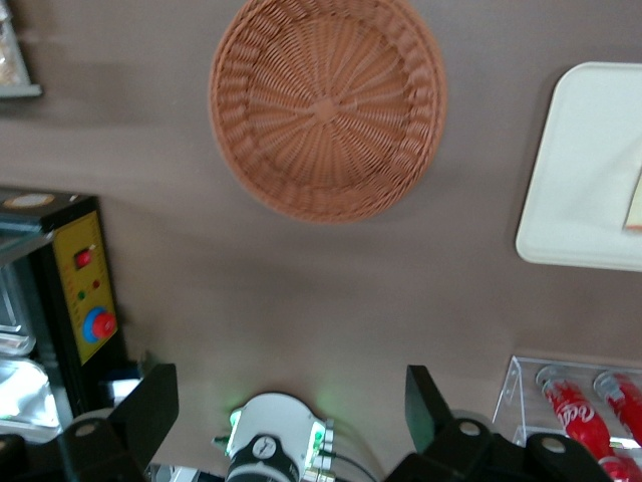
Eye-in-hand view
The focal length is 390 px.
does the basket at 326,101 sit closer to the lens than the yellow panel at 80,291 does Yes.
What's the distance from my viewpoint to the tray at 582,171 (inches)? Digits only. 20.4
What depth does the camera see the spot at pixel 626,306 at (inches)? Digits only. 23.1
Which of the two, the spot at pixel 151,131 or the spot at pixel 387,388, is further from the camera? spot at pixel 387,388
Give me the depth of the spot at pixel 544,199. In inches, please. Digits only. 21.2
How far is the spot at pixel 232,424 from me, looking through this camera (inches)? Digits only. 30.5
Which is farther out, the spot at pixel 227,330 or the spot at pixel 556,258? spot at pixel 227,330
